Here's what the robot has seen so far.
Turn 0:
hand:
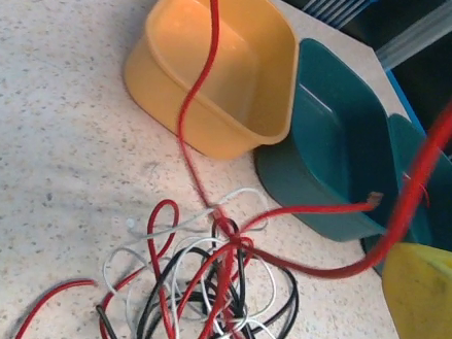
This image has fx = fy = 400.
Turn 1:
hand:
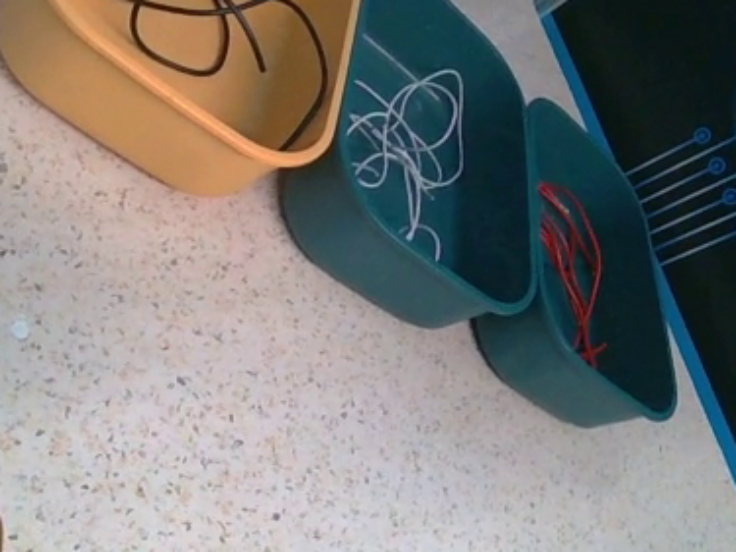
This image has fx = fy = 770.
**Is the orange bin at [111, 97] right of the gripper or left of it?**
left

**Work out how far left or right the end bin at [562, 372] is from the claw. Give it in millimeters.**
right: 115 mm

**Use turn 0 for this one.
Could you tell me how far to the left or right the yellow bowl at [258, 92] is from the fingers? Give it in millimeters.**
right: 89 mm

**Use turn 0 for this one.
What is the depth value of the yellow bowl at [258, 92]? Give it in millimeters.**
~470 mm

